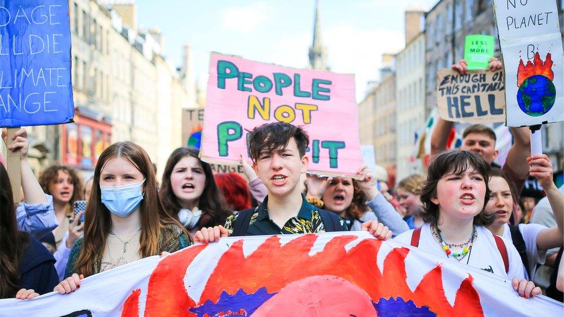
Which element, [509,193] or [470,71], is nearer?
[509,193]

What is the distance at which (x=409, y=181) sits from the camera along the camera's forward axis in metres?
6.59

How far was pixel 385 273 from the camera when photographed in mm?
3088

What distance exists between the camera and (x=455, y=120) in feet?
16.6

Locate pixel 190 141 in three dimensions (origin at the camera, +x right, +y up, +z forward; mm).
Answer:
(-1121, 213, 7219)

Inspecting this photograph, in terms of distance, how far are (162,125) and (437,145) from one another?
51.7 meters

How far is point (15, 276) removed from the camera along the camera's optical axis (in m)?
3.03

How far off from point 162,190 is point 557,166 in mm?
25961

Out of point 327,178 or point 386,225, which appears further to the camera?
point 327,178

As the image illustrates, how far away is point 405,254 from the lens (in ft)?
10.2

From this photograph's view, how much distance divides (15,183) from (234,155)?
153 cm

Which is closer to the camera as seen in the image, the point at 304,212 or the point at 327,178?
the point at 304,212

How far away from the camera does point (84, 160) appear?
33.8 m

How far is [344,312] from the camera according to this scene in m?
2.94

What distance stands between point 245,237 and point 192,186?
1.35 metres

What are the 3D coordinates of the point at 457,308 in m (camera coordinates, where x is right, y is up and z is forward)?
(0.90, -0.77, 3.01)

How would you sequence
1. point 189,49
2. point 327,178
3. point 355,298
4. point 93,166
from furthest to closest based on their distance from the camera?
1. point 189,49
2. point 93,166
3. point 327,178
4. point 355,298

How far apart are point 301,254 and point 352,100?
6.23 ft

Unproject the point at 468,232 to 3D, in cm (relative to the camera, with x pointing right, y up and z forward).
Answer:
(104, -41, 327)

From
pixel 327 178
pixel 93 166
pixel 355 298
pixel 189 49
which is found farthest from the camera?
pixel 189 49

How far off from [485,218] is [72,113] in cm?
253

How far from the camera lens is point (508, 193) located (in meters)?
3.99

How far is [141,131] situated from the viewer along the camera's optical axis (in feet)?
156
